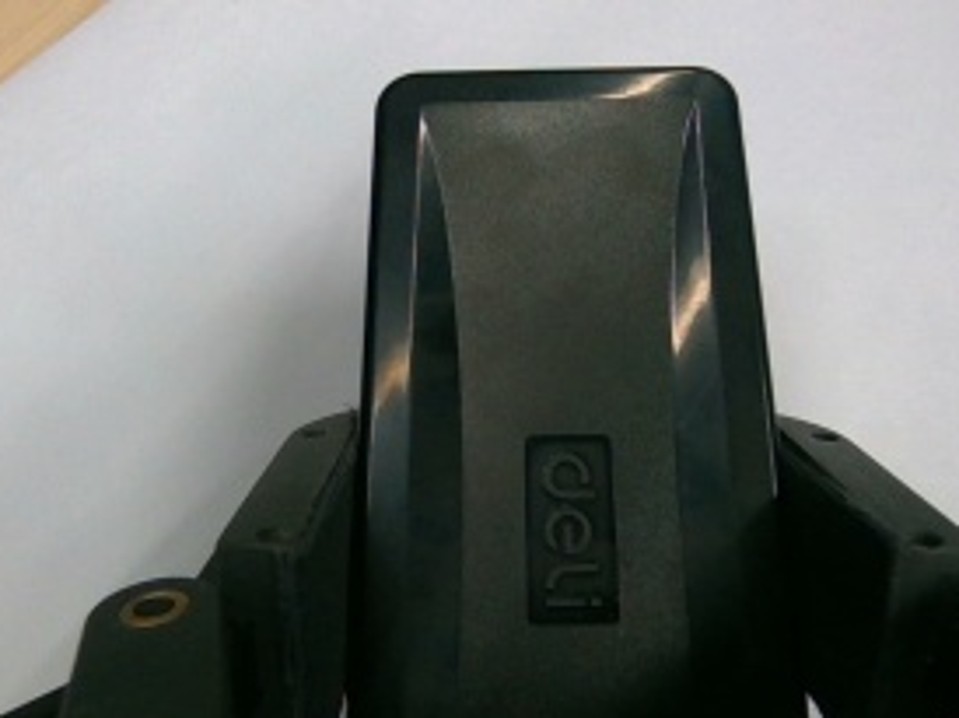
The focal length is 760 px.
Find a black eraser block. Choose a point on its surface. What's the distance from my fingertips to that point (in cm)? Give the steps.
Where the fingertips would meet: pixel (558, 471), depth ≈ 11.4 cm
Black eraser block: pixel (565, 436), depth ≈ 8.2 cm
Forward = object depth - fingertip depth = 8.2 - 11.4 = -3.2 cm
Right of the fingertips ≈ -0.2 cm
Down from the fingertips ≈ -0.6 cm
Total distance = sqrt(forward^2 + right^2 + down^2) = sqrt((-3.2)^2 + (-0.2)^2 + (-0.6)^2) = 3.3 cm
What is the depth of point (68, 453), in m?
0.145
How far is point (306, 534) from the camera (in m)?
0.068
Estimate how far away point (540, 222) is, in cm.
8.9
